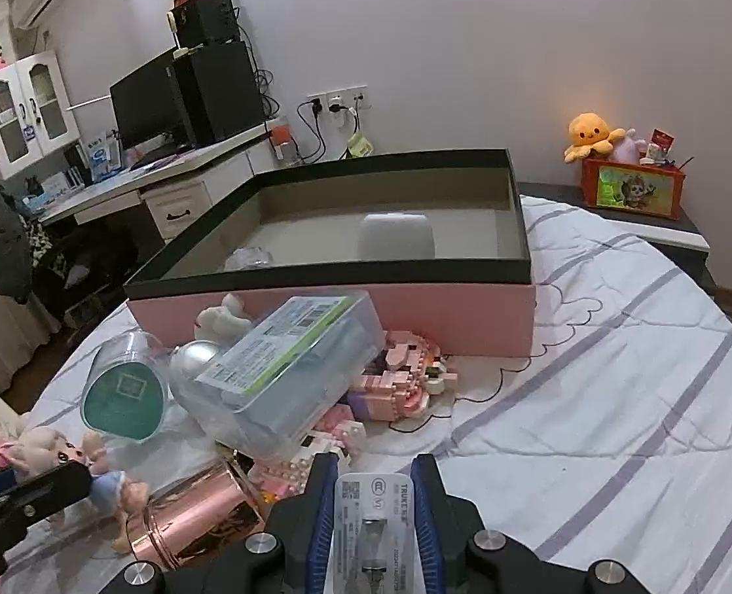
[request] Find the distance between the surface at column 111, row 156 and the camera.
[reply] Approx. 187.5 centimetres
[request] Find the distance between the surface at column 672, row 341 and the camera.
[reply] Approx. 19.3 centimetres
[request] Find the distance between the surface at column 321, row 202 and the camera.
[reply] Approx. 44.5 centimetres
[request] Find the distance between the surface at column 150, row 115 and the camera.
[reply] Approx. 149.8 centimetres
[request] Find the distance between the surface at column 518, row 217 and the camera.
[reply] Approx. 24.7 centimetres
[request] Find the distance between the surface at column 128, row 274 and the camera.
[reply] Approx. 178.0 centimetres
